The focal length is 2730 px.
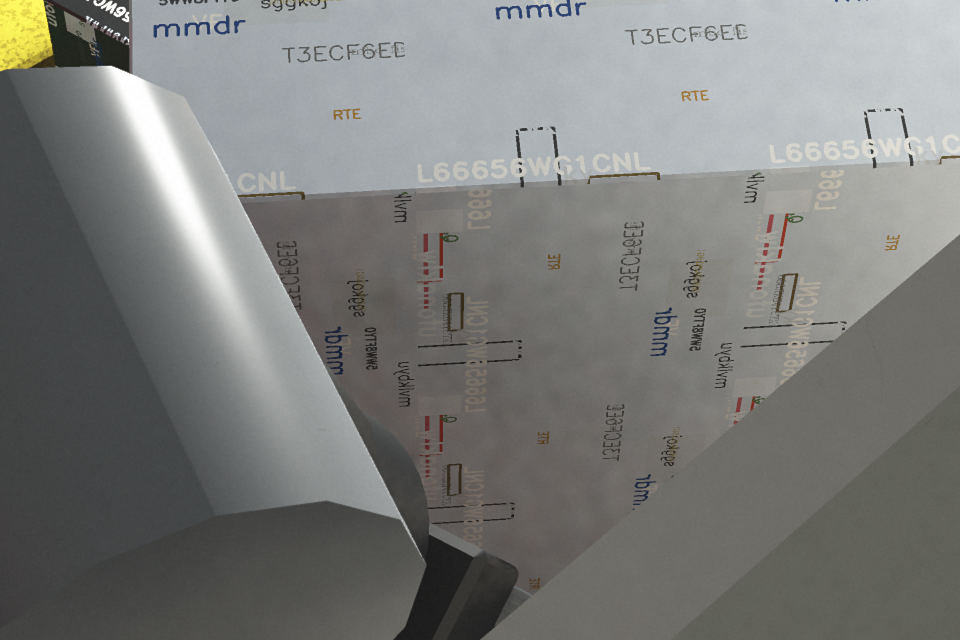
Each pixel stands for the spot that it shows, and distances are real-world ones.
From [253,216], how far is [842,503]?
19.2cm

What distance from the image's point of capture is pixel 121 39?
0.790m

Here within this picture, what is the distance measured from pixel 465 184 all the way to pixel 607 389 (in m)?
0.093

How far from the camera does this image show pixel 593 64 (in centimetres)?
60.9

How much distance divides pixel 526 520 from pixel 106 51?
197 mm

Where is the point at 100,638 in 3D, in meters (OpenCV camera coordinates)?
(-0.055, 0.046, 0.393)

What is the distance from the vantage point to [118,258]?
0.406 metres

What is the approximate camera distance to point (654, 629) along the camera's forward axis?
0.422m

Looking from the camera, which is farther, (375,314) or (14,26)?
(14,26)

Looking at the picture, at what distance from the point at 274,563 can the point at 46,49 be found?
1.831ft

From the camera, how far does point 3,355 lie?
395mm

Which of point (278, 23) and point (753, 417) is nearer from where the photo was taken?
point (753, 417)

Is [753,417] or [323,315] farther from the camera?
[323,315]

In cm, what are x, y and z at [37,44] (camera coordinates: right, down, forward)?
(-15.0, -9.4, 93.0)

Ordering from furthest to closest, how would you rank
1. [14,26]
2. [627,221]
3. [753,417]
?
[14,26] > [627,221] > [753,417]

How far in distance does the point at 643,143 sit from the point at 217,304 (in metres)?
0.206

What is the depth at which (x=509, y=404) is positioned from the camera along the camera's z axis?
665 millimetres

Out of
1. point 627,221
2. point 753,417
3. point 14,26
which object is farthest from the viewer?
point 14,26

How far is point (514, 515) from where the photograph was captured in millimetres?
712

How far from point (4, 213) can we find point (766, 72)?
9.61 inches

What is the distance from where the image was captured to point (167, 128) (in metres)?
0.434

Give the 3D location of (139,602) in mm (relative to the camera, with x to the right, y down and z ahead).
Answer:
(-49, 40, 390)

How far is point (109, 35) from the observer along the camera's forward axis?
0.791m
